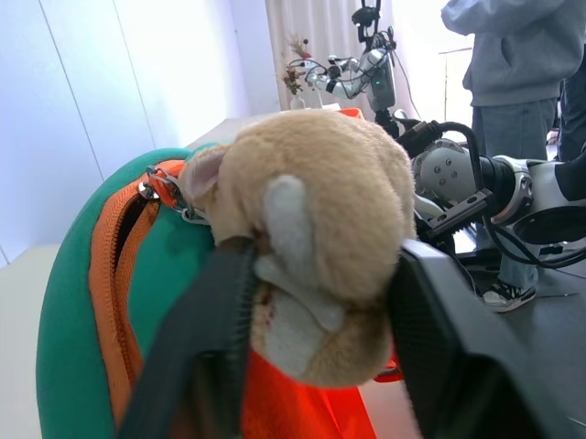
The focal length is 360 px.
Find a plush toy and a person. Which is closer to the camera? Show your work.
Plush toy: pixel (320, 200), depth ≈ 8.0 cm
Person: pixel (513, 56), depth ≈ 100.5 cm
Depths: 8.0 < 100.5
Closer: plush toy
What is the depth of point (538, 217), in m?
0.336
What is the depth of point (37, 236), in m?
0.717
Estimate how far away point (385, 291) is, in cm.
8.4
